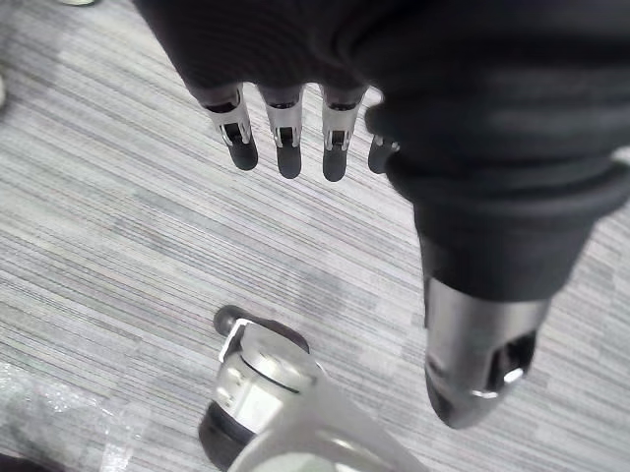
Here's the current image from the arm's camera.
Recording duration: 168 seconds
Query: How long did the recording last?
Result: 168 seconds
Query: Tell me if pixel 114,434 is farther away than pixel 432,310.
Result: Yep
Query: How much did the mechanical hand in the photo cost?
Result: The photo can't tell us that.
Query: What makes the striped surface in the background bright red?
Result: It isn't red; it's grey.
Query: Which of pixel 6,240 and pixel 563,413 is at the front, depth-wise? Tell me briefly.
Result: I'd say pixel 6,240.
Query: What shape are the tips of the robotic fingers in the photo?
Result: The fingertips are rounded.
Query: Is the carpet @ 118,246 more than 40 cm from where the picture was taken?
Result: Yep
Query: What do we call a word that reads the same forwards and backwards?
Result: A palindrome
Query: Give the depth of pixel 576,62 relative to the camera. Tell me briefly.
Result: 5 cm from the camera.
